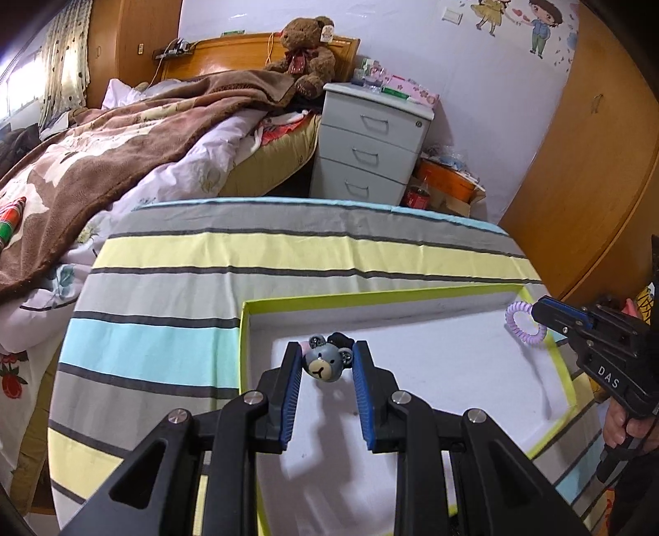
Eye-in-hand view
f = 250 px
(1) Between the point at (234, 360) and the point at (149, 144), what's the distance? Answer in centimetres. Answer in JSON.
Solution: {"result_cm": 68.8}
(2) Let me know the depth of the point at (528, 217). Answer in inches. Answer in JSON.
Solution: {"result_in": 33.8}
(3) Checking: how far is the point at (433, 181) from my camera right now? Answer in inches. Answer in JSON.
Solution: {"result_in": 40.0}
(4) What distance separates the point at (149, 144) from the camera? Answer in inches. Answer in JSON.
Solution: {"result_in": 19.2}
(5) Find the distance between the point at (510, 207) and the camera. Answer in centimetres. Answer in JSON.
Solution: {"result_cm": 107.0}
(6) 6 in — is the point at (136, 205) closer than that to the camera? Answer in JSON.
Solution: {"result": false}
